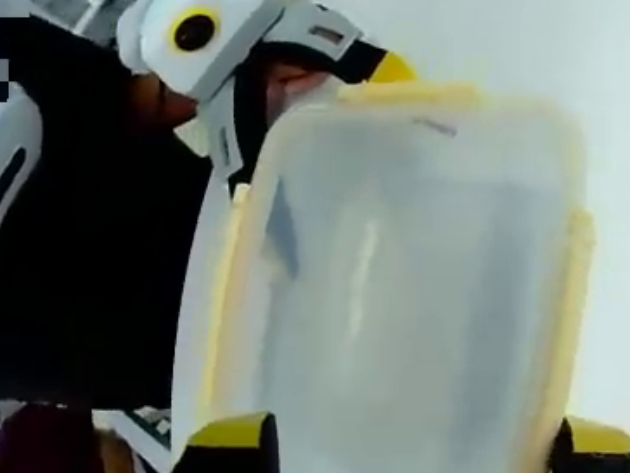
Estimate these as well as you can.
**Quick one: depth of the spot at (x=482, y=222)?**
18.1 centimeters.

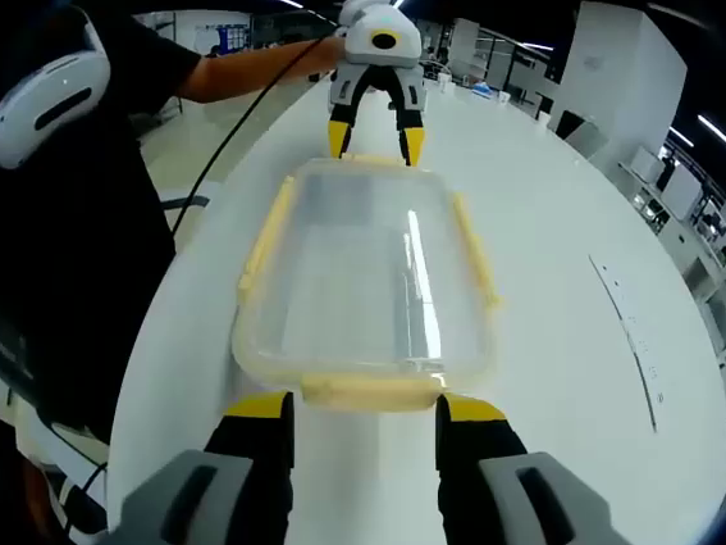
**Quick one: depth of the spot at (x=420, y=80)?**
23.7 centimeters.

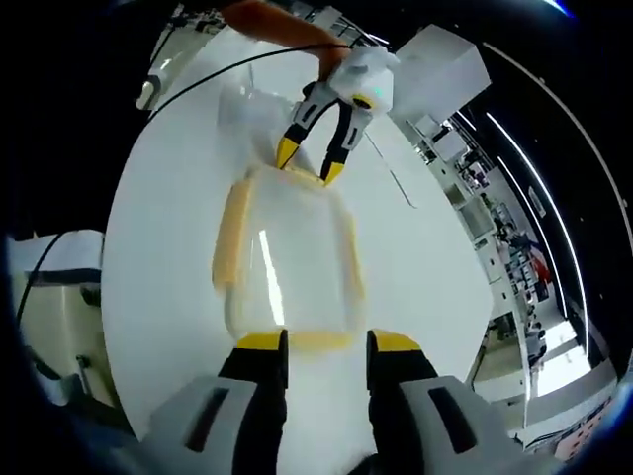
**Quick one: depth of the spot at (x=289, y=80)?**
51.0 centimeters.

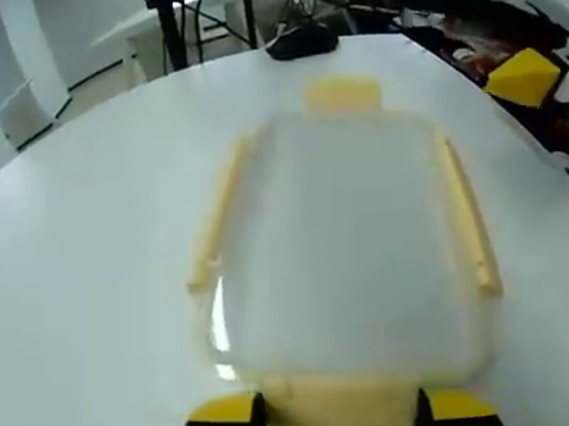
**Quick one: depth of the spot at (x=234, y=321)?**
14.5 centimeters.

